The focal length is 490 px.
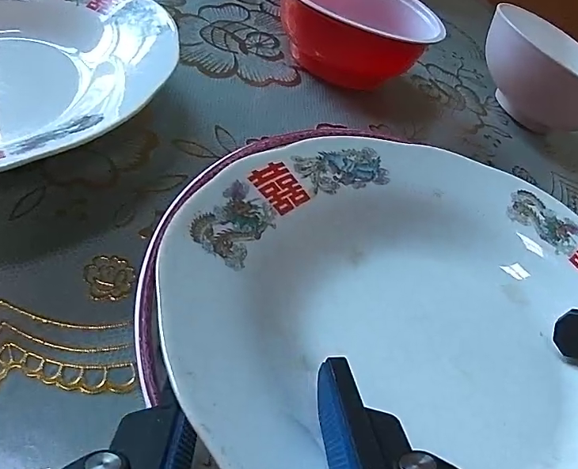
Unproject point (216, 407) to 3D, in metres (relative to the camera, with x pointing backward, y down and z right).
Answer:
(-0.103, 0.039, -0.016)

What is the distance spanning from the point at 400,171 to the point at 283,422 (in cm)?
12.3

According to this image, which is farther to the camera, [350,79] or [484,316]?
[350,79]

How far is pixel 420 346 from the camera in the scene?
0.169 metres

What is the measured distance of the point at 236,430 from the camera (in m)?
0.100

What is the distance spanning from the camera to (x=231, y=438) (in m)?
0.097

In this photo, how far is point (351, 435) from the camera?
8.9 cm

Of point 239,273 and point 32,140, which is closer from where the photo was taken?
point 239,273

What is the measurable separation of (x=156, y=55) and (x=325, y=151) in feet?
0.309

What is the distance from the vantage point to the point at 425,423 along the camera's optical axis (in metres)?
0.147

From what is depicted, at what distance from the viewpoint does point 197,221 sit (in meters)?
0.149

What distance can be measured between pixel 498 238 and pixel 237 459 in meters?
0.161

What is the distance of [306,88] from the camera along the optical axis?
0.298 meters

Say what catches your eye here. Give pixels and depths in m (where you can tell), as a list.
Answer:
- white bowl [550,72]: 0.297 m
- red plastic bowl [356,24]

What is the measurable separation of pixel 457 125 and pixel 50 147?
0.272m

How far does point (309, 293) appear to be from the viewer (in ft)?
0.549

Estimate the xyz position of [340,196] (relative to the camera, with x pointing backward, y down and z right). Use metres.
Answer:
(-0.191, -0.015, 0.020)

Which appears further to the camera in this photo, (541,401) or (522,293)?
(522,293)
